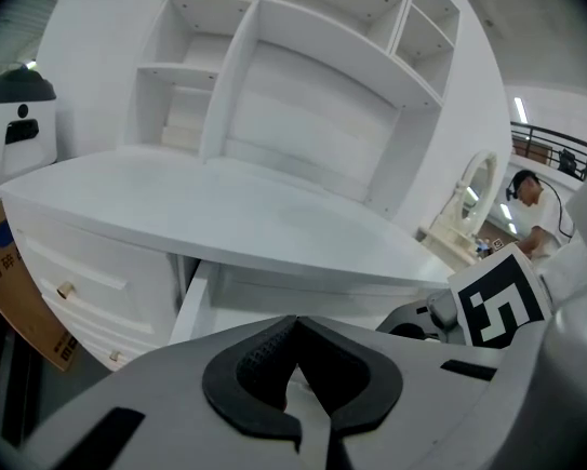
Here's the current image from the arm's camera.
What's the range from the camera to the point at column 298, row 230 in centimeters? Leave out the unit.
20.9
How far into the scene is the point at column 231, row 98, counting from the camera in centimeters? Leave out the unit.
42.1
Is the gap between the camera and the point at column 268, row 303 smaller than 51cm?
Yes
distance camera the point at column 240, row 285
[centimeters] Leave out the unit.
26.3
